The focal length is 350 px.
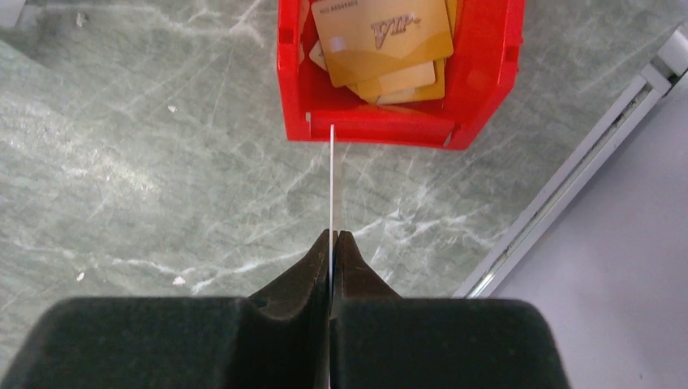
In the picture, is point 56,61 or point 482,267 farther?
point 482,267

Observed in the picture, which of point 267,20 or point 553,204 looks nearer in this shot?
point 267,20

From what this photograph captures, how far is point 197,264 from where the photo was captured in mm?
277

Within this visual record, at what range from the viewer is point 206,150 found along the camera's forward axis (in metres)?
0.256

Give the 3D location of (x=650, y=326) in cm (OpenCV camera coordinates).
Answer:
(18.4, 8.2, 21.4)

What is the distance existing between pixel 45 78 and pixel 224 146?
125mm

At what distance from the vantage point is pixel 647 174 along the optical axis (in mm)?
274

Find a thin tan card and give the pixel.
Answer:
[331, 178]

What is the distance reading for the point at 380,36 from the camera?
232 millimetres

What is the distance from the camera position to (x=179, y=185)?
26.1 centimetres

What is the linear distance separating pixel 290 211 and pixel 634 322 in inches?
9.55

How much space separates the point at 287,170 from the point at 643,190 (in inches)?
10.80

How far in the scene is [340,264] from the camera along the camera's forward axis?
100 millimetres

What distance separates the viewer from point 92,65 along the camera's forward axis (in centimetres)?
23.6

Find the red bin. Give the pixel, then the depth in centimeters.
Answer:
(389, 130), 22.2 centimeters

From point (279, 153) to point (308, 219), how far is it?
0.181 feet

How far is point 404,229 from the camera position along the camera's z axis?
0.924 ft

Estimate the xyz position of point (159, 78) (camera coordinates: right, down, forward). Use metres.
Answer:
(-0.132, -0.079, 0.241)

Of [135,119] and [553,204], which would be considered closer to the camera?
[135,119]
